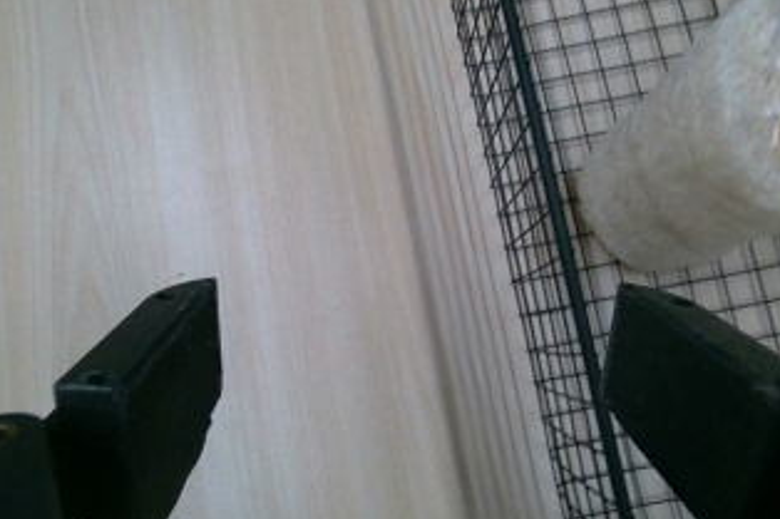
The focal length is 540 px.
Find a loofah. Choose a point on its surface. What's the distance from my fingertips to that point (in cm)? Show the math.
Where the fingertips would meet: pixel (402, 301), depth ≈ 11.2 cm
Loofah: pixel (741, 132), depth ≈ 13.2 cm
Forward = object depth - fingertip depth = 13.2 - 11.2 = 2.0 cm
Right of the fingertips ≈ 8.6 cm
Down from the fingertips ≈ -4.1 cm
Total distance = sqrt(forward^2 + right^2 + down^2) = sqrt(2.0^2 + 8.6^2 + (-4.1)^2) = 9.7 cm
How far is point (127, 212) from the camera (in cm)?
22.9
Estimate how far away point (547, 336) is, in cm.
21.4
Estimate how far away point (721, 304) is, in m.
0.210
